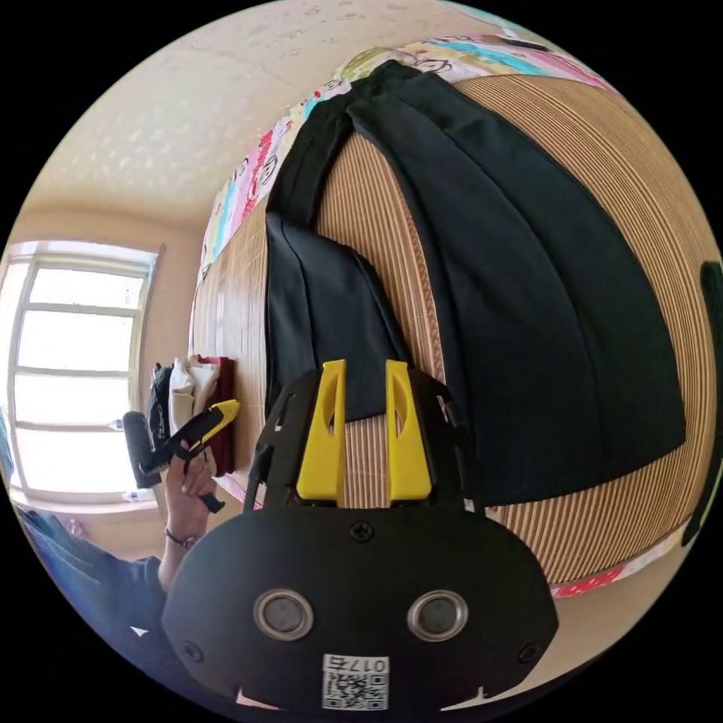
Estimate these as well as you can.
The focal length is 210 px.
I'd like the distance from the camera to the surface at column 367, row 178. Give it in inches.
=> 10.3 in
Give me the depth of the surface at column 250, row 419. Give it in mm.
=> 450 mm
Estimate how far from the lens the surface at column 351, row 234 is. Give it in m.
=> 0.277 m
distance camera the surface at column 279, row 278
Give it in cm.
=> 35.9 cm
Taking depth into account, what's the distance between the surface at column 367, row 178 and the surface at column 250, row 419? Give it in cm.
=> 54.5 cm
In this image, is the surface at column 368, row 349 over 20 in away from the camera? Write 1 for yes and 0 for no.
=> 0
